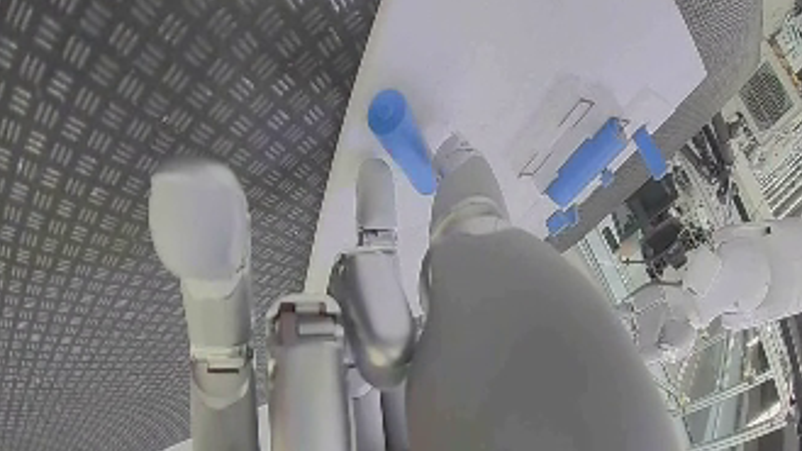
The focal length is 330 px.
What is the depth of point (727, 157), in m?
0.57
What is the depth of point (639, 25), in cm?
14.4
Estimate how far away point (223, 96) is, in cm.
7.5
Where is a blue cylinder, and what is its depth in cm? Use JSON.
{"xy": [608, 142], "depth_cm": 17.9}
